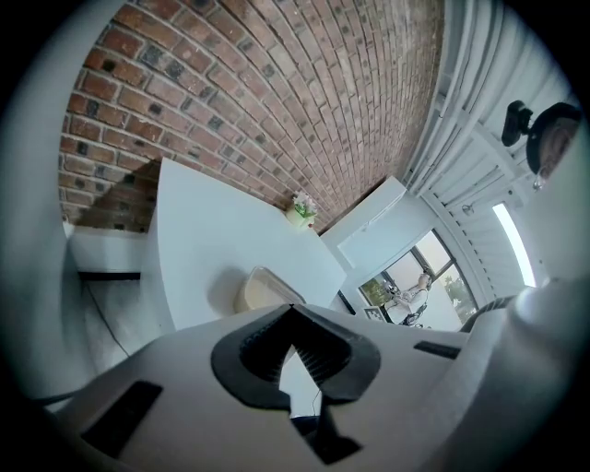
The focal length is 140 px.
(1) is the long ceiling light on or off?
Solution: switched on
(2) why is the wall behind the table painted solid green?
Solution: It isn't painted green, it's a reddish-brown brick wall.
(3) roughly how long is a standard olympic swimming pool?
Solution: An Olympic swimming pool is 50 metres long.
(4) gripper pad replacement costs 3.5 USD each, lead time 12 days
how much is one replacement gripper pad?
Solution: One replacement gripper pad costs 3.5 USD.
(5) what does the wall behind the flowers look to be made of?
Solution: It looks to be made of brick.
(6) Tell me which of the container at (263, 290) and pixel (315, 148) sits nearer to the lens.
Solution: The container at (263, 290), by the look of it.
